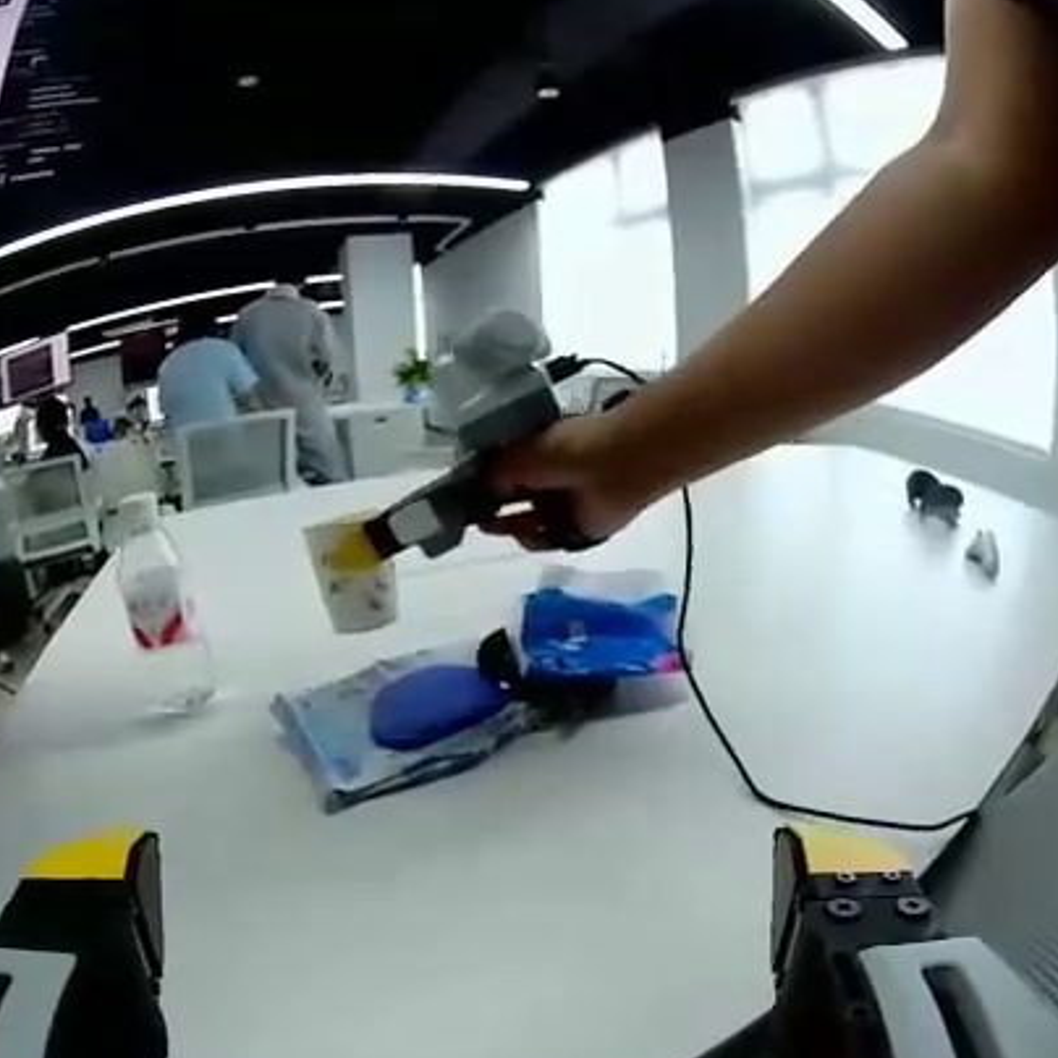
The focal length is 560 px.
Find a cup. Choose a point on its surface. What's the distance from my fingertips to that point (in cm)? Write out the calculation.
Where the fingertips would meet: at (439, 821), depth: about 12.4 cm
Cup: at (357, 598), depth: about 38.5 cm
Forward = object depth - fingertip depth = 38.5 - 12.4 = 26.1 cm
Right of the fingertips: about -6.2 cm
Down from the fingertips: about -5.6 cm
Straight-line distance = sqrt(forward^2 + right^2 + down^2) = sqrt(26.1^2 + (-6.2)^2 + (-5.6)^2) = 27.4 cm
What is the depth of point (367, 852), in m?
0.285
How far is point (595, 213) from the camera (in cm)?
329.1
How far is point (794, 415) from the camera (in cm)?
20.6
